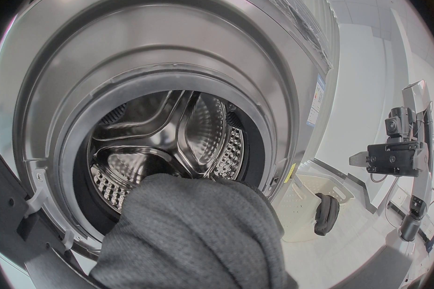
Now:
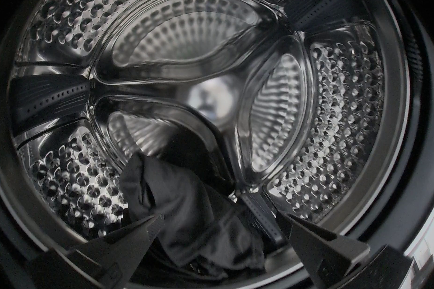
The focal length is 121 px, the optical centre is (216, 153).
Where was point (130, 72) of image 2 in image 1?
[114, 132]
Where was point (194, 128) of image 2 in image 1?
[156, 153]
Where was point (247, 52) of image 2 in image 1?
[174, 106]
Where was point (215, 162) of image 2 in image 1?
[173, 166]
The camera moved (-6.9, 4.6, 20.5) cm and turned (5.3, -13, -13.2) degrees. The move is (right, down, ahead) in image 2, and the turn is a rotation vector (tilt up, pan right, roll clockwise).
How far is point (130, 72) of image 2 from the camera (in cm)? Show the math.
Match in image 1: (114, 132)
Lens distortion: too large to triangulate
Estimated depth ≈ 15.4 cm
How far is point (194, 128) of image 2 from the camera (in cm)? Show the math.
Match in image 1: (156, 153)
Lens distortion: too large to triangulate
Estimated depth ≈ 20.7 cm
